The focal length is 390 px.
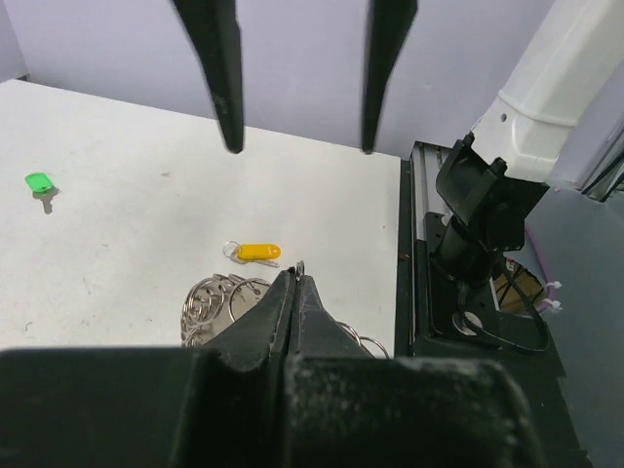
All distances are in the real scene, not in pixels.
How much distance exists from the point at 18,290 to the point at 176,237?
15.2 cm

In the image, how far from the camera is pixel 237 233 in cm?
44.5

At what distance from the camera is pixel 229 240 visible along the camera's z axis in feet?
1.426

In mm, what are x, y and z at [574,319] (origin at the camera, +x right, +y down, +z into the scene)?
(286, 87, 410)

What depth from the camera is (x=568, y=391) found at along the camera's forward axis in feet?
1.123

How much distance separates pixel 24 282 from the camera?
1.171 feet

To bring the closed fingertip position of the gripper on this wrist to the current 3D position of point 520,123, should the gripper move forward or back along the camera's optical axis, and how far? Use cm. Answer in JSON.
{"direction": "forward", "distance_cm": 15.4}

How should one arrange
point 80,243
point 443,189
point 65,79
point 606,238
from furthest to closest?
point 65,79, point 606,238, point 80,243, point 443,189

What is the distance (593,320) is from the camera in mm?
412

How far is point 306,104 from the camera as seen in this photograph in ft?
2.146

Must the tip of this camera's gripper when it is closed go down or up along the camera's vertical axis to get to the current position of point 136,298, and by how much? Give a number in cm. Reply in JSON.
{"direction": "down", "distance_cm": 4.0}

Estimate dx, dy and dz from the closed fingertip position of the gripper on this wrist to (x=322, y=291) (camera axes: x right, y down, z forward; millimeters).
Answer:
(18, 37, 246)

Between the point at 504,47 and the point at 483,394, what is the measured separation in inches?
25.36

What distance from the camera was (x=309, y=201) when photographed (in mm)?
509

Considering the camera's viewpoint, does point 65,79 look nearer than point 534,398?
No

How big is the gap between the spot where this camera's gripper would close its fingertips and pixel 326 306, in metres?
0.238

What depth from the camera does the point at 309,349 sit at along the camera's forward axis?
0.252 feet

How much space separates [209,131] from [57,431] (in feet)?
2.073

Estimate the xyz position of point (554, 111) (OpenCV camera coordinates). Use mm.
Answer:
(188, -98, 292)

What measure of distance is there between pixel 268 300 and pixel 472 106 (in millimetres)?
610

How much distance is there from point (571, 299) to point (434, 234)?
6.62 inches

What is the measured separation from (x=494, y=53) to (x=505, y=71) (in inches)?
1.33

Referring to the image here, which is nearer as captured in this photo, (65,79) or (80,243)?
(80,243)

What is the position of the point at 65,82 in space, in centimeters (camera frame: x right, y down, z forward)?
(-46.0, -29.4, 71.4)

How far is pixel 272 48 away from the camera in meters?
0.606

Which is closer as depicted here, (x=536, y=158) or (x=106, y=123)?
(x=536, y=158)

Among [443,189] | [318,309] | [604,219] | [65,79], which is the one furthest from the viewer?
[65,79]
